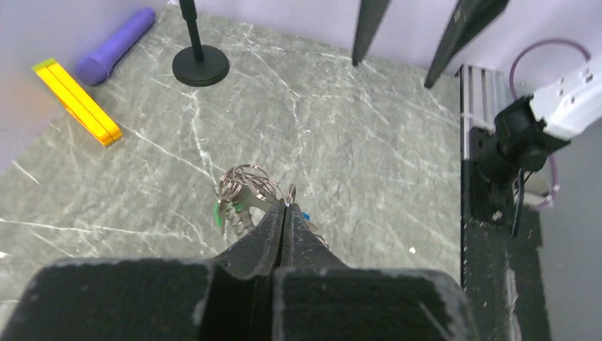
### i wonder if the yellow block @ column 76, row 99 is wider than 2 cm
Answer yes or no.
yes

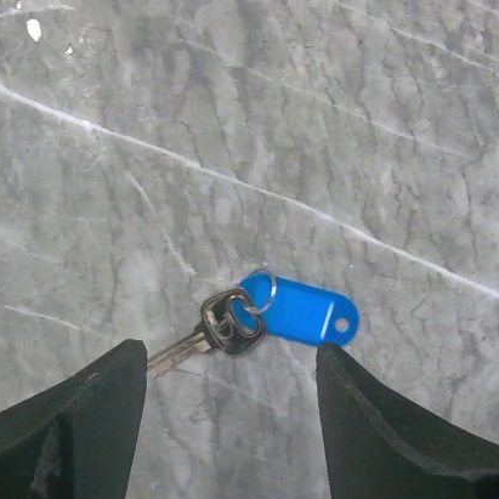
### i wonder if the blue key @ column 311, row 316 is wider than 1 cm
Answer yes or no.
yes

